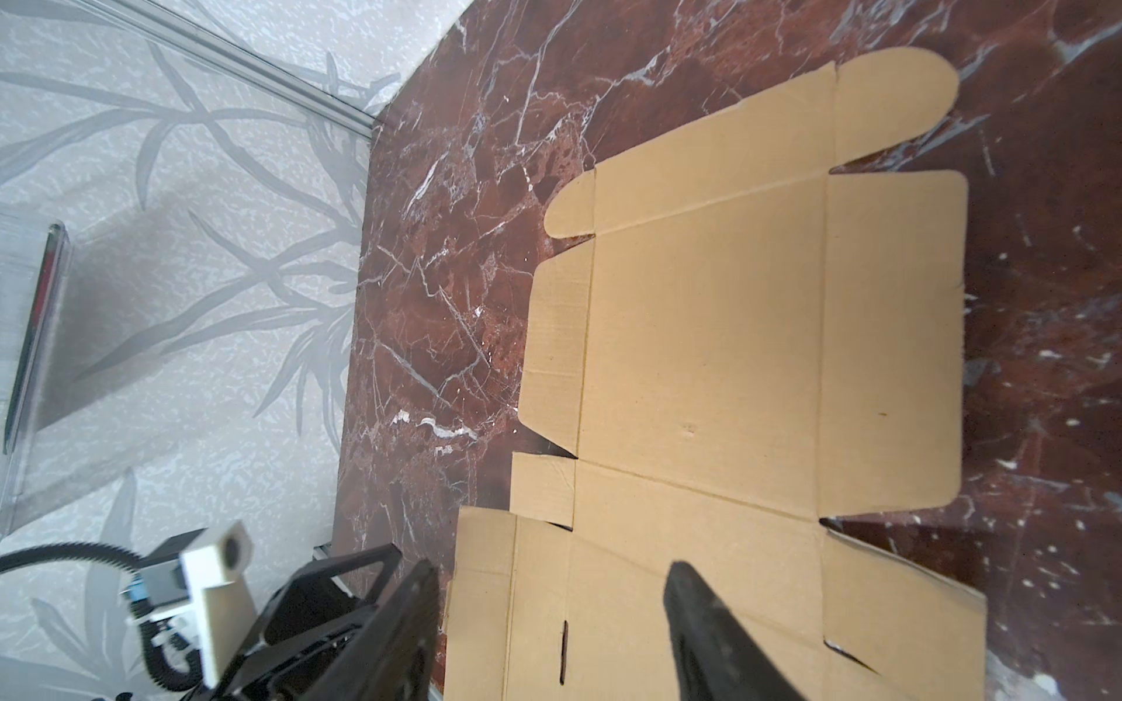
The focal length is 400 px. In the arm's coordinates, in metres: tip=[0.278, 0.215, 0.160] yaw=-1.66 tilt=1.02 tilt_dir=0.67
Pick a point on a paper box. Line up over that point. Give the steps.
Paper box: at (742, 378)
Spot straight below the gripper: (767, 505)
Gap right in the image ≈ -0.005 m
Gap up in the image ≈ 0.059 m
Image right, in the arm's axes = (cos(yaw), sin(yaw)) = (cos(-1.66), sin(-1.66)) = (-0.089, -0.996)
Image up, in the arm's axes = (-sin(yaw), cos(yaw)) = (0.996, -0.089)
Move = gap right * image right + gap up * image up = -0.005 * (-0.089, -0.996) + 0.059 * (0.996, -0.089) = (0.059, 0.000) m
Goal = tip + move = (0.278, 0.215) + (0.059, 0.000) = (0.337, 0.215) m
Length of the move = sqrt(0.059^2 + 0.000^2) = 0.059 m
Already lined up (within 0.02 m)? 0.059 >= 0.02, so no
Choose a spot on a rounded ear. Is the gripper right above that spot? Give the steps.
Rounded ear: at (897, 86)
Spot straight below the gripper: (767, 505)
Gap right in the image ≈ 0.072 m
Gap up in the image ≈ 0.172 m
Image right, in the arm's axes = (cos(yaw), sin(yaw)) = (cos(-1.66), sin(-1.66)) = (-0.089, -0.996)
Image up, in the arm's axes = (-sin(yaw), cos(yaw)) = (0.996, -0.089)
Move = gap right * image right + gap up * image up = 0.072 * (-0.089, -0.996) + 0.172 * (0.996, -0.089) = (0.165, -0.087) m
Goal = tip + move = (0.278, 0.215) + (0.165, -0.087) = (0.443, 0.128) m
Length of the move = sqrt(0.165^2 + (-0.087)^2) = 0.187 m
Lined up (within 0.02 m)? 0.187 >= 0.02, so no
